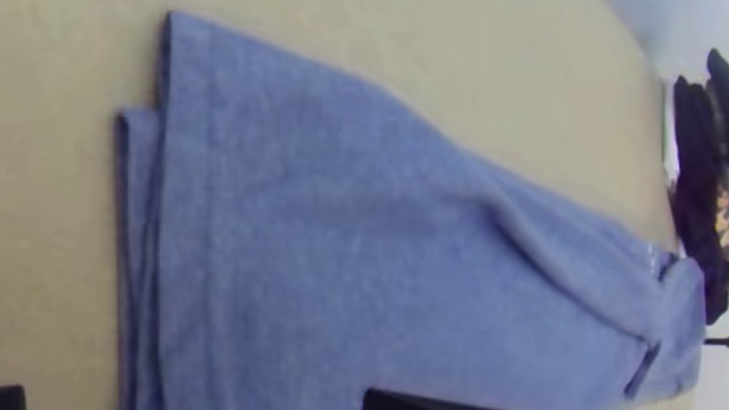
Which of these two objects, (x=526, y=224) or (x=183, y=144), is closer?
(x=183, y=144)

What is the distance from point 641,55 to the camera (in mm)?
670

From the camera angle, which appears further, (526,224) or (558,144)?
(558,144)

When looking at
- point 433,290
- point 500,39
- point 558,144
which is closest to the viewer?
point 433,290

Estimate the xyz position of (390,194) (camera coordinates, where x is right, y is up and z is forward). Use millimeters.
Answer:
(10, 4, 218)

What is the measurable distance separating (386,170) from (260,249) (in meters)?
0.063

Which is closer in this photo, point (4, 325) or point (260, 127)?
point (4, 325)

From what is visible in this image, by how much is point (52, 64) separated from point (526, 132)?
27.8 centimetres

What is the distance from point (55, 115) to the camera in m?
0.136

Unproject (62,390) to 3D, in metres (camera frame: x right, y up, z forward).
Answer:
(-0.077, -0.049, 0.129)

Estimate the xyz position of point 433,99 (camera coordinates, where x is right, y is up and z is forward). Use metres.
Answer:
(0.034, 0.049, 0.269)

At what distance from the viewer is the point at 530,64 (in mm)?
366

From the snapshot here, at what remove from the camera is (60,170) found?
0.446 ft

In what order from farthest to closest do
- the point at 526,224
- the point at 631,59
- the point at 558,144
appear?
the point at 631,59 > the point at 558,144 > the point at 526,224

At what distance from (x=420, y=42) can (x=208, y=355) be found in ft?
0.583

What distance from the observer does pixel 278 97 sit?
188mm

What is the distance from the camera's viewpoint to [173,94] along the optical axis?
16.1 centimetres

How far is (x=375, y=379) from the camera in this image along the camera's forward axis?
0.213 meters

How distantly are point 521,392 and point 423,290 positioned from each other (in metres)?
0.108

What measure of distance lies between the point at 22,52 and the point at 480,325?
22.3 centimetres

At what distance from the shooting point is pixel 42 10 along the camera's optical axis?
0.446 ft

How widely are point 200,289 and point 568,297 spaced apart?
0.260 m

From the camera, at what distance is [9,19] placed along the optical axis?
12.8 centimetres
